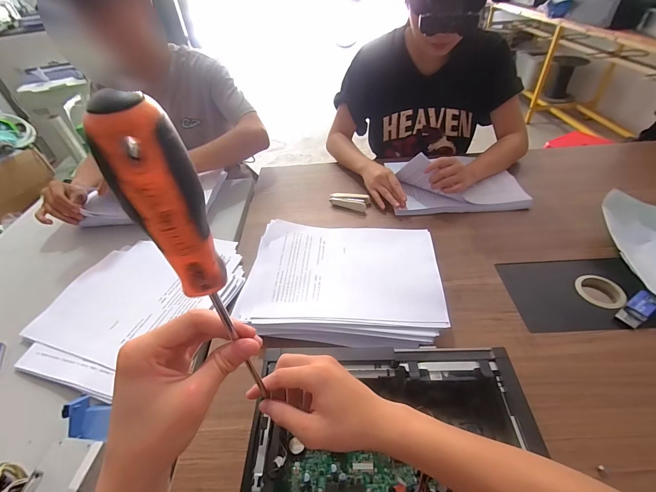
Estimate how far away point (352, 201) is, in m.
0.743
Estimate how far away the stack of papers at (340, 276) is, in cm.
55.7
